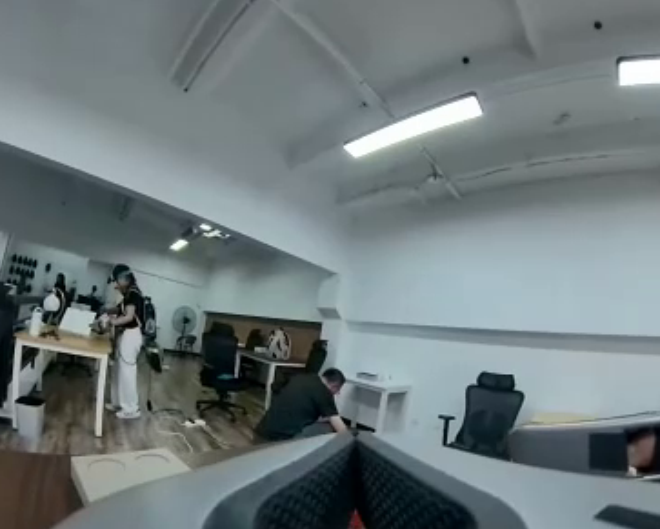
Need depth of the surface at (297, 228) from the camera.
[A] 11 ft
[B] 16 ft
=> [A]
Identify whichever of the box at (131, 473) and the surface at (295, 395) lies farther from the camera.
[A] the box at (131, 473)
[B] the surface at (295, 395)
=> [B]
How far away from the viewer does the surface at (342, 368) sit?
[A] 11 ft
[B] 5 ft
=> [A]
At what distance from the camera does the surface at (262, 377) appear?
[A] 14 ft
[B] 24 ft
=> [A]
